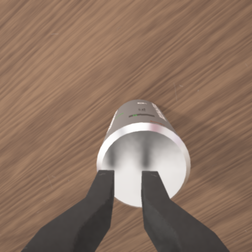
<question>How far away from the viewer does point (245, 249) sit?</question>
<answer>30.0 cm.</answer>
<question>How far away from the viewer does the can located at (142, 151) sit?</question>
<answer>13.3 cm.</answer>
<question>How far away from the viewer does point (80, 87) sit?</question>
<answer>24.4 cm.</answer>
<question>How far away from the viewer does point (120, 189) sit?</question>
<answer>14.1 cm.</answer>
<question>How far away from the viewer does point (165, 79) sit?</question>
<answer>23.9 cm.</answer>
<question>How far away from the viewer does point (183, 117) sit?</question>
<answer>25.0 cm.</answer>
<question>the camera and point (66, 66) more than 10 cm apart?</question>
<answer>Yep.</answer>
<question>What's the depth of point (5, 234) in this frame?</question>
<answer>30.8 cm.</answer>
